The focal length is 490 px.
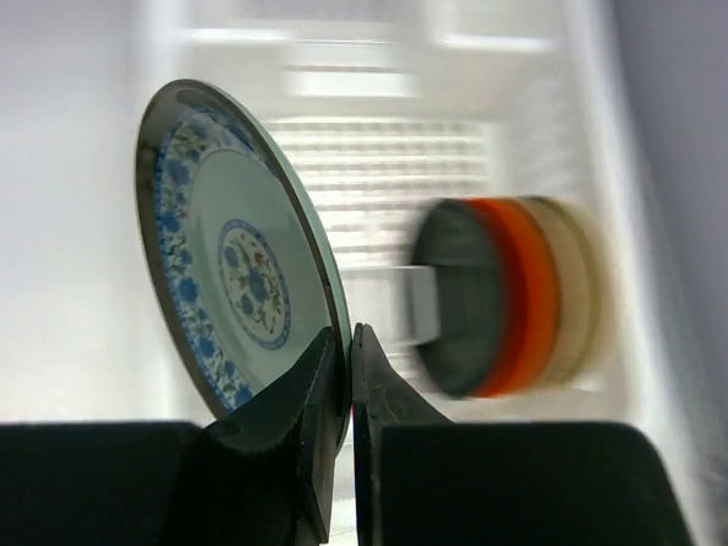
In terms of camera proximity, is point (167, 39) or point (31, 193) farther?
point (31, 193)

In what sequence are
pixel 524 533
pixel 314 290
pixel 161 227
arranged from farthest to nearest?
pixel 161 227 → pixel 314 290 → pixel 524 533

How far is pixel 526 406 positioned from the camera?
41.7 centimetres

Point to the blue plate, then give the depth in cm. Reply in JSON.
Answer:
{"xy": [233, 295], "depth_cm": 21.3}

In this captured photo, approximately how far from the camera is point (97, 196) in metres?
0.426

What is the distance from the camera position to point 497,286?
301mm

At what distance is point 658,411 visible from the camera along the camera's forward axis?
30.7cm

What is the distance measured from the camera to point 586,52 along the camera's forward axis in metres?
0.348

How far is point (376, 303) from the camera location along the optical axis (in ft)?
1.435

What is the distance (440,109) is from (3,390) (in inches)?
17.48

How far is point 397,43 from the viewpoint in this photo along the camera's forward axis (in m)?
0.414

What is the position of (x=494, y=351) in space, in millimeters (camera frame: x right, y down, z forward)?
(81, 49, 300)

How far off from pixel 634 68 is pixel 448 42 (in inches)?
10.68

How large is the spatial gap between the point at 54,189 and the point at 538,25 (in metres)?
0.430

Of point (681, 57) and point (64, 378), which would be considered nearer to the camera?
point (64, 378)

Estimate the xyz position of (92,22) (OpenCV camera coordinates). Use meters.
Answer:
(-0.258, -0.238, 0.456)

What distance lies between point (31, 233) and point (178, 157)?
0.981 ft

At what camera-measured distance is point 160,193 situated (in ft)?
0.706
